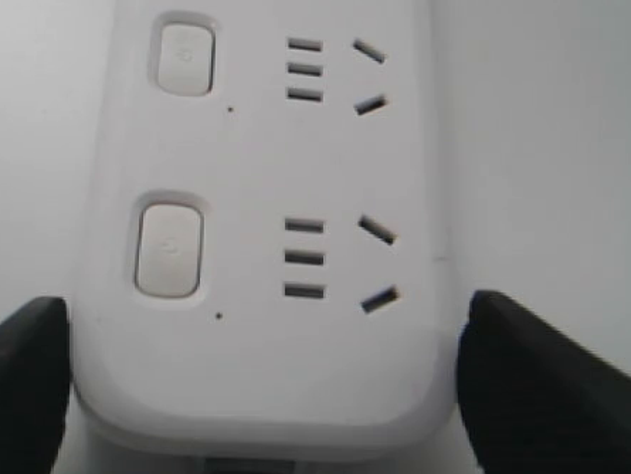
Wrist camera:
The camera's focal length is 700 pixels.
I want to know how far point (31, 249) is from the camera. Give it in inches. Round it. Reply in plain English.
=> The distance between the lens and point (31, 249) is 6 inches.
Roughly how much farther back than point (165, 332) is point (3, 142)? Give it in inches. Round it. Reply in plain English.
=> The additional distance from the camera to point (3, 142), beyond point (165, 332), is 2 inches.
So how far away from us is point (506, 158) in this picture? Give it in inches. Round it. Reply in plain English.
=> The range from the camera to point (506, 158) is 8 inches.
